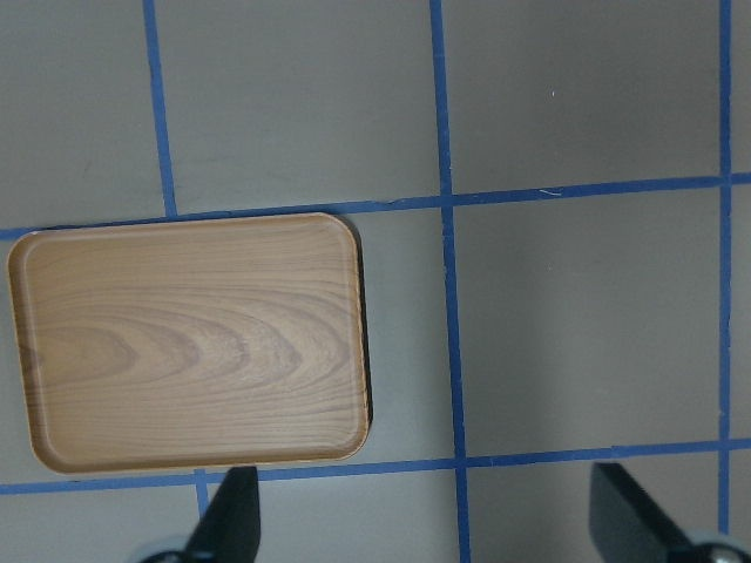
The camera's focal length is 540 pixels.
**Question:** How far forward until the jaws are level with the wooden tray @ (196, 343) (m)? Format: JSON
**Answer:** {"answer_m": 0.331}

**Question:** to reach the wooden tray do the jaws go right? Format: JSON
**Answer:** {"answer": false}

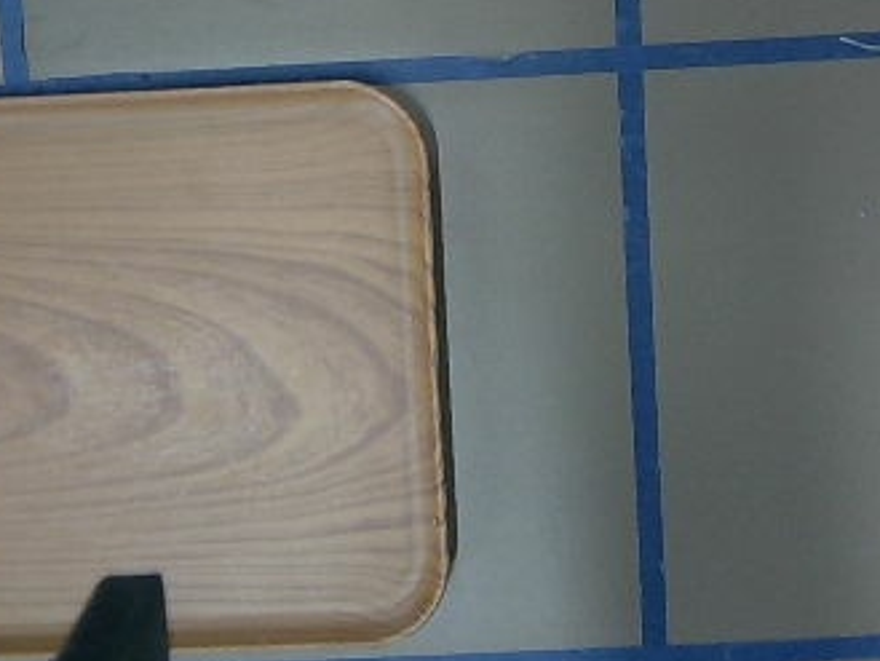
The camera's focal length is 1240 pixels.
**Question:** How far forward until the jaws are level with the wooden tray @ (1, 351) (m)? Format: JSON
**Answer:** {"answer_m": 0.335}

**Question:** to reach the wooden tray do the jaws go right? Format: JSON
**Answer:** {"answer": false}

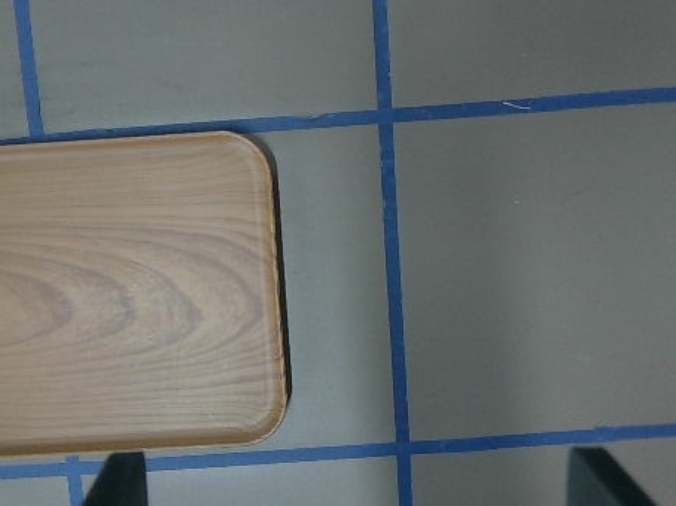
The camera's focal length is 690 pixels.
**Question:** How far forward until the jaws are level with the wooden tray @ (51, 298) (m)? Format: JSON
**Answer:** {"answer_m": 0.332}

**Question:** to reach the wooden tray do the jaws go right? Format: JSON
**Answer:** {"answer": false}

